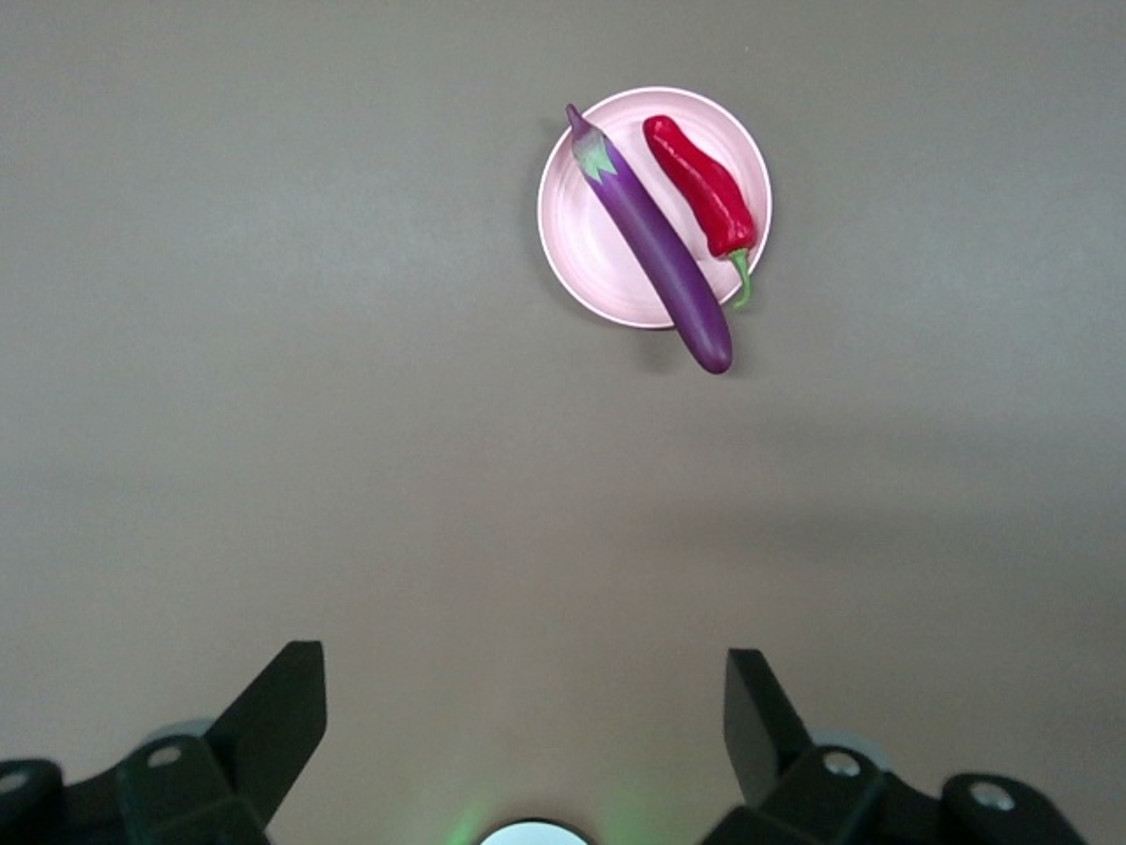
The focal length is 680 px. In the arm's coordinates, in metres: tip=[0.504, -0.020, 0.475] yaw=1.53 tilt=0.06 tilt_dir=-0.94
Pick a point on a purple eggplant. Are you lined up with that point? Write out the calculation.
Purple eggplant: pixel (674, 273)
Spot straight below the gripper: (580, 433)
Gap right in the image ≈ 0.080 m
Gap up in the image ≈ 0.137 m
Image right, in the arm's axes = (cos(yaw), sin(yaw)) = (cos(1.53), sin(1.53)) = (0.041, 0.999)
Image up, in the arm's axes = (-sin(yaw), cos(yaw)) = (-0.999, 0.041)
Move = gap right · image right + gap up · image up = 0.080 · (0.041, 0.999) + 0.137 · (-0.999, 0.041) = (-0.134, 0.086) m
Target = tip + move = (0.504, -0.020) + (-0.134, 0.086) = (0.370, 0.066) m
Length of the move = √((-0.134)² + 0.086²) = 0.159 m
Lined up (within 0.02 m)? 0.159 ≥ 0.02, so no
